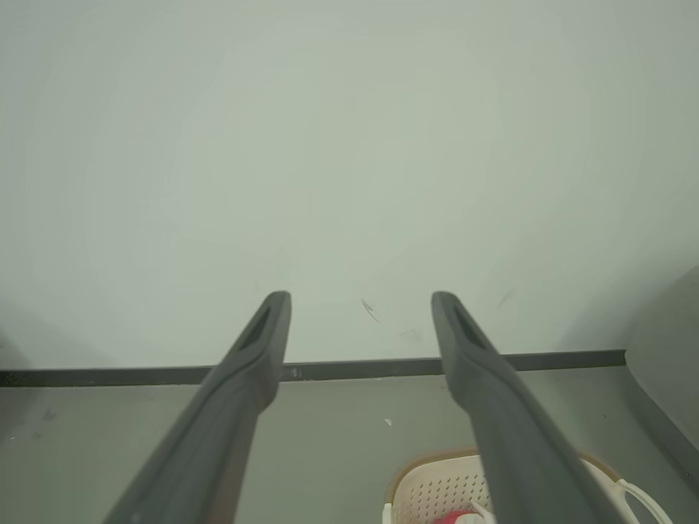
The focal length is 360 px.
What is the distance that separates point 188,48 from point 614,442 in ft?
2.959

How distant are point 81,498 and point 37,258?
38.8cm

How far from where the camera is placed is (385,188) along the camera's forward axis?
1.769 ft

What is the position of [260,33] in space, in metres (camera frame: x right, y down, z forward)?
(-0.112, -0.286, 0.437)

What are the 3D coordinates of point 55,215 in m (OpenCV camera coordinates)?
(-0.465, -0.073, 0.566)

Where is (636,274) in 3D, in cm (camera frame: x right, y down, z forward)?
(52.9, 2.4, 61.5)

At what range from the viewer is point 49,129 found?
1.640 ft

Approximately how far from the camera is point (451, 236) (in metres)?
0.579

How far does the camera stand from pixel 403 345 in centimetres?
70.6

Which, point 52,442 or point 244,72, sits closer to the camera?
point 244,72

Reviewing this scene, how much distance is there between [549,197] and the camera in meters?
0.541

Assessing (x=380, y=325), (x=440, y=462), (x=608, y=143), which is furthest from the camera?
(x=380, y=325)

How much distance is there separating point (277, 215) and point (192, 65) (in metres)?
0.230

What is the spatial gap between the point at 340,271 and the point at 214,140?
0.280 metres

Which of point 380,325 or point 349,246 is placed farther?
point 380,325

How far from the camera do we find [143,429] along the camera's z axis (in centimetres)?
63.9

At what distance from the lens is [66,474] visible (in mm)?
564

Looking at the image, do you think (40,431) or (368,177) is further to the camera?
(40,431)

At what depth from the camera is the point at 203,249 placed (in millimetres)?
597

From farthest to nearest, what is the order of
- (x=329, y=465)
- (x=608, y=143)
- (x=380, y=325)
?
(x=380, y=325), (x=329, y=465), (x=608, y=143)

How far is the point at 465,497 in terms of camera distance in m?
0.457

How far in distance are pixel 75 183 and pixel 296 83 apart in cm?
37.1

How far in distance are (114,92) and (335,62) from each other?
30.0cm
